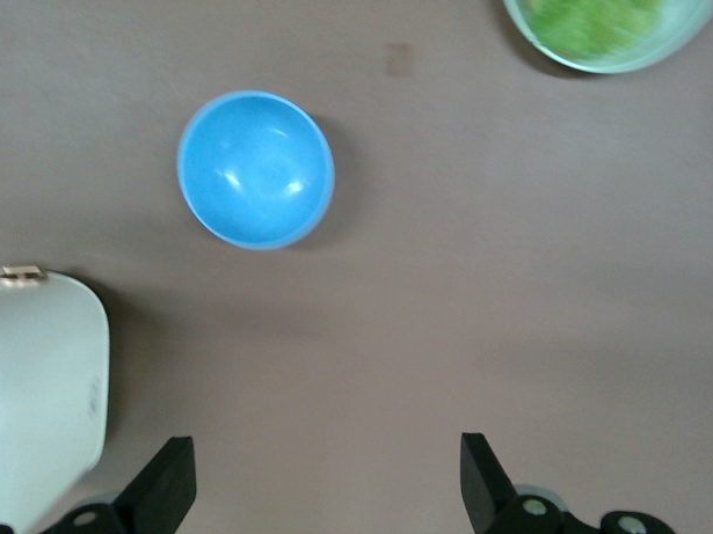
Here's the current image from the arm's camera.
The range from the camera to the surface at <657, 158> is 44.0 centimeters.
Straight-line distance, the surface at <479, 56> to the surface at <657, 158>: 20.4 centimeters.
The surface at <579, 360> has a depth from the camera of 48.6 centimeters.
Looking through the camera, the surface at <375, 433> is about 50.8 centimeters away.
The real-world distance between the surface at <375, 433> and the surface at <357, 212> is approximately 25.2 centimeters.
